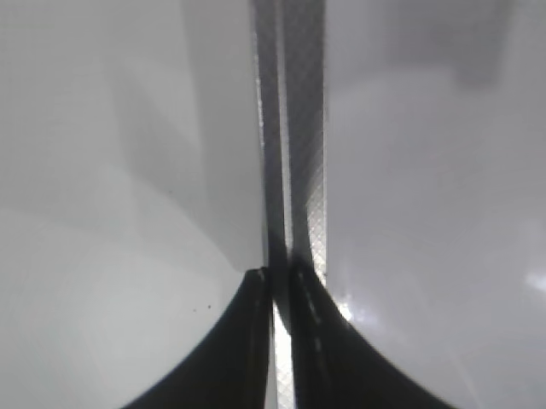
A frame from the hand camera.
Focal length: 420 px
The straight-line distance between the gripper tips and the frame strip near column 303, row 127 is 5.3 cm.
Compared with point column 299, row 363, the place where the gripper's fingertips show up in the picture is higher.
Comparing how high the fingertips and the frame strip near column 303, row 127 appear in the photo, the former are lower.
